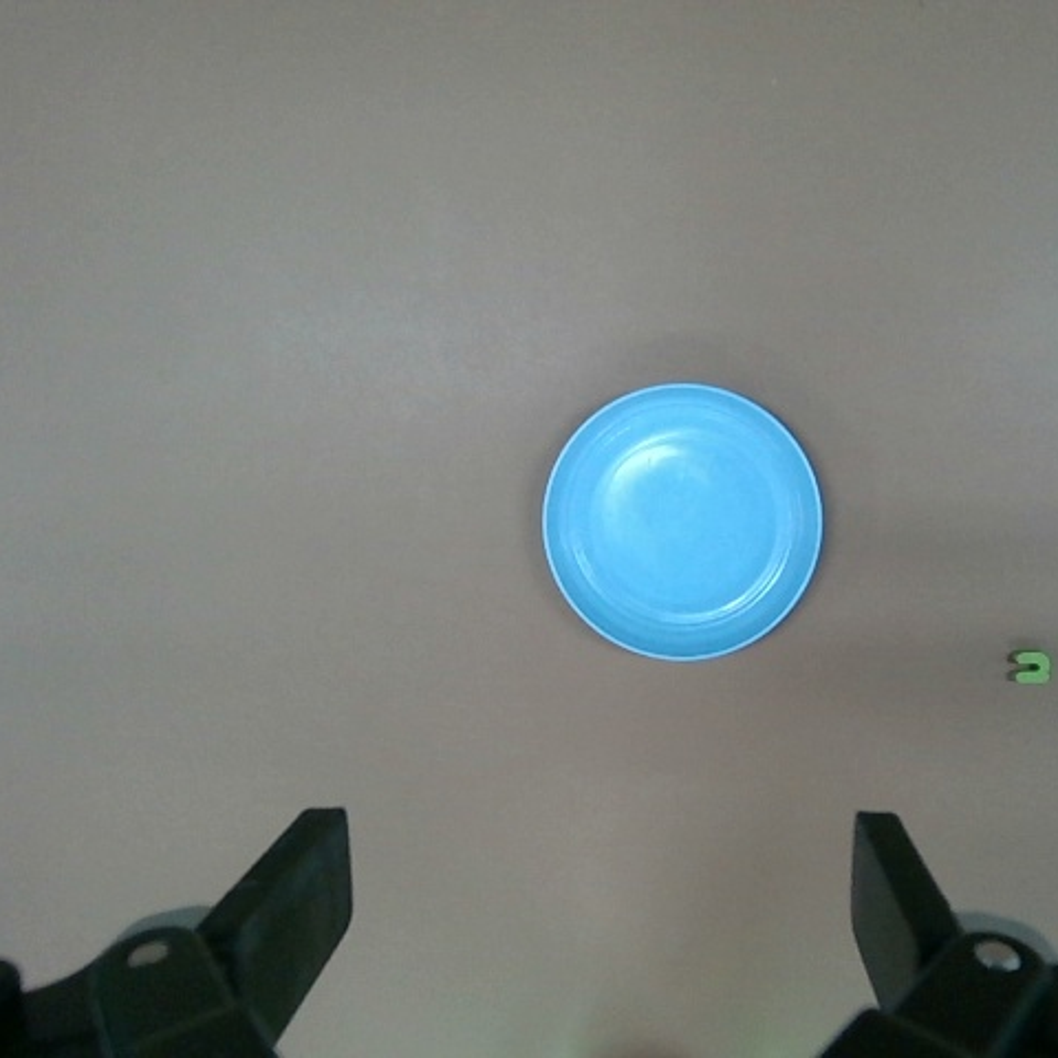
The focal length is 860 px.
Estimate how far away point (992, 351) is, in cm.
60.8
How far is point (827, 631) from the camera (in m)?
0.643
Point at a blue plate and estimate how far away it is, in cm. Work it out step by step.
Pixel: (684, 523)
Edge pixels: (543, 522), (823, 522)
Span in the image = 823 − 543 = 280 px
Real span ≈ 20.1 cm
Distance = focal length × real span ÷ span in the image = 860 × 20.1 ÷ 280 = 61.7 cm
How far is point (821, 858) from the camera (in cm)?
66.8
